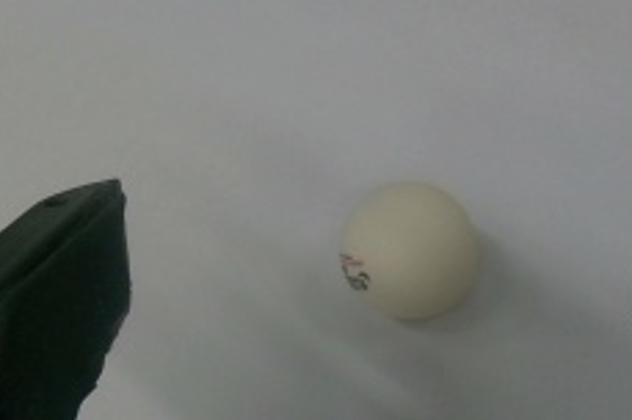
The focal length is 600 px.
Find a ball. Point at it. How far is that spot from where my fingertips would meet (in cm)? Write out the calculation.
Where the fingertips would meet: at (369, 214), depth ~ 11.2 cm
Ball: at (409, 250), depth ~ 16.3 cm
Ahead = object depth - fingertip depth = 16.3 - 11.2 = 5.1 cm
Right of the fingertips ~ 1.5 cm
Down from the fingertips ~ 1.3 cm
Straight-line distance = sqrt(ahead**2 + right**2 + down**2) = sqrt(5.1**2 + 1.5**2 + 1.3**2) = 5.5 cm
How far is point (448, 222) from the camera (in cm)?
16.7
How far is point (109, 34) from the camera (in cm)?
26.7
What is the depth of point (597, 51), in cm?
24.3
